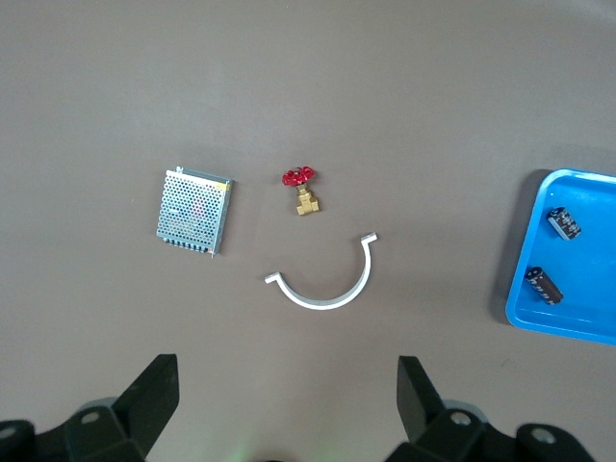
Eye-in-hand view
Measured horizontally, which side edge of the photo is a shorter distance from the tray at (580,264): left or right?
Answer: Right.
Stitching this image onto the left end of a panorama, would the tray at (580,264) sit nearer the stitch line than the far edge?
Answer: Yes.
